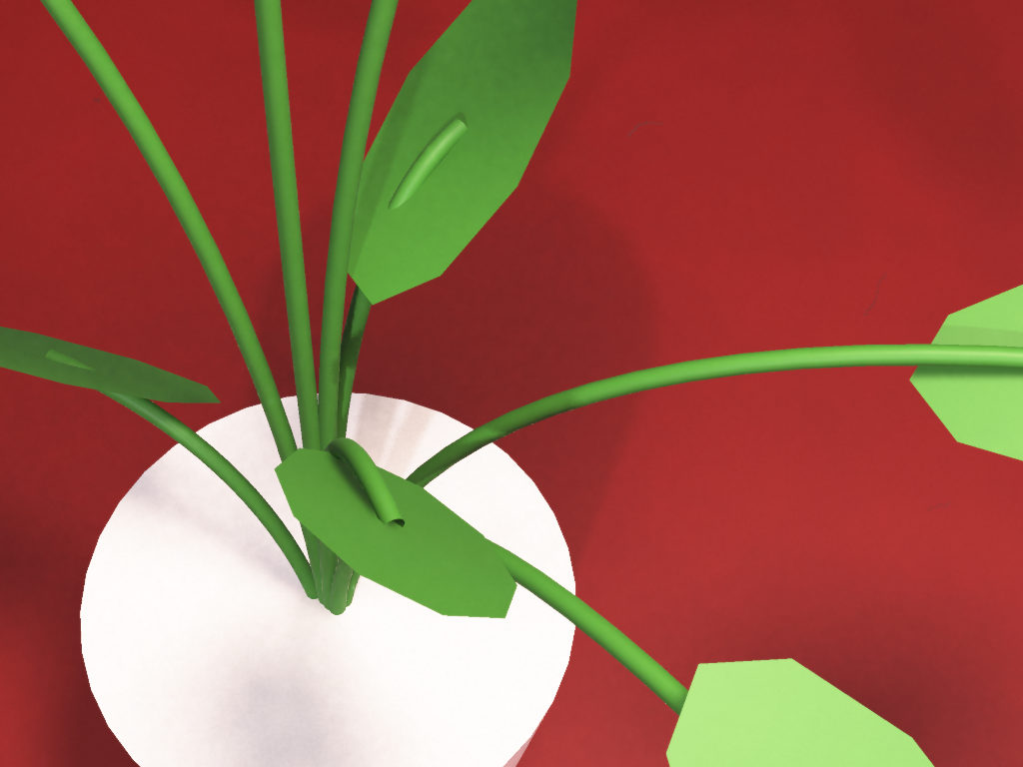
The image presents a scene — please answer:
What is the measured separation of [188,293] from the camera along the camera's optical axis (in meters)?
0.622

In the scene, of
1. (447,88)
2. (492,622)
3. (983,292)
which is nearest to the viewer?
(447,88)

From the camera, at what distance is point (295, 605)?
1.455ft

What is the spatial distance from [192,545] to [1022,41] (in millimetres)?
396

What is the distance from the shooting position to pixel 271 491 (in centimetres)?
46.0

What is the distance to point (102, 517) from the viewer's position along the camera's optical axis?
57.5cm

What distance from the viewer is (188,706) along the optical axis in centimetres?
42.9

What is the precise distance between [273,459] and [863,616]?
19.8 cm

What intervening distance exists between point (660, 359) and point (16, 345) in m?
0.253

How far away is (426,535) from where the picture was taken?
1.047 ft

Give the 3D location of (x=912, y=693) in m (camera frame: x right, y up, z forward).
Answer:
(0.117, -0.091, 0.549)

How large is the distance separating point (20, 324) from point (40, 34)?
129 mm

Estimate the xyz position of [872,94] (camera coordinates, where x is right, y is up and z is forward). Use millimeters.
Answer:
(130, 104, 678)

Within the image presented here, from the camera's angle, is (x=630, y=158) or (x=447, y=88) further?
(x=630, y=158)

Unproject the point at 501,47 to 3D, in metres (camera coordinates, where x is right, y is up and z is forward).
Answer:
(-0.002, 0.065, 0.363)

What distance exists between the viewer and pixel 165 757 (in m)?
0.422

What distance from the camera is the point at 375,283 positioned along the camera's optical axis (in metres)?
0.346

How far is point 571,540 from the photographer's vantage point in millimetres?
574

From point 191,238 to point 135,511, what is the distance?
14.0cm

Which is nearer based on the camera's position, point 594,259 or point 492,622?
point 492,622

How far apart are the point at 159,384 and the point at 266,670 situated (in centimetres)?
7.4

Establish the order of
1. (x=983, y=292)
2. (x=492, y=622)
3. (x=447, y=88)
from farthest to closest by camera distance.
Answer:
(x=983, y=292) → (x=492, y=622) → (x=447, y=88)

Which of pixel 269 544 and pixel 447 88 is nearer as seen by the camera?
pixel 447 88
